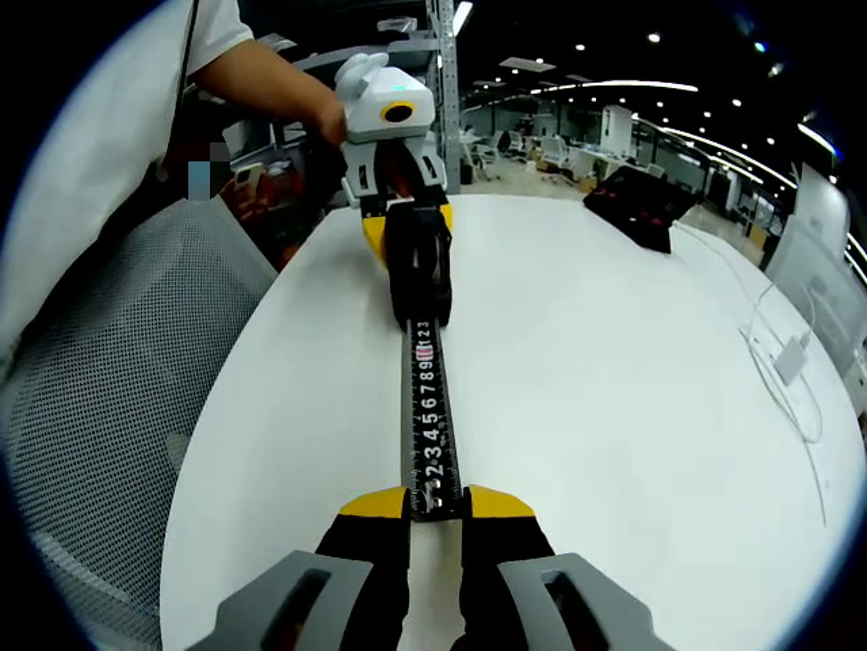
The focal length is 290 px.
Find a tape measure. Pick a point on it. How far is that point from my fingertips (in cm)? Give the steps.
Where the fingertips would meet: at (446, 474), depth: about 12.5 cm
Tape measure: at (435, 478), depth: about 11.9 cm
Ahead = object depth - fingertip depth = 11.9 - 12.5 = -0.6 cm
Right of the fingertips: about -0.5 cm
Down from the fingertips: about -0.2 cm
Straight-line distance = sqrt(ahead^2 + right^2 + down^2) = sqrt((-0.6)^2 + (-0.5)^2 + (-0.2)^2) = 0.8 cm
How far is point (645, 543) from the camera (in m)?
0.09
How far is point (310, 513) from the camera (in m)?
0.12
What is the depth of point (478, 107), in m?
3.86
